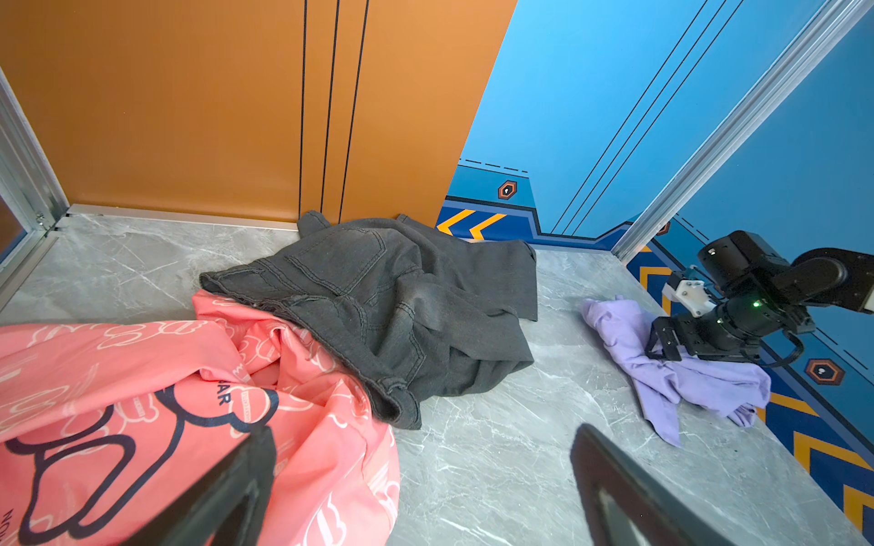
- end effector advance needed to reach the coral-pink printed cloth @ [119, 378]: 9.1 centimeters.
- fingertips to the dark grey garment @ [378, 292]: 34.0 centimeters.
- the coral-pink printed cloth left/right of gripper: Left.
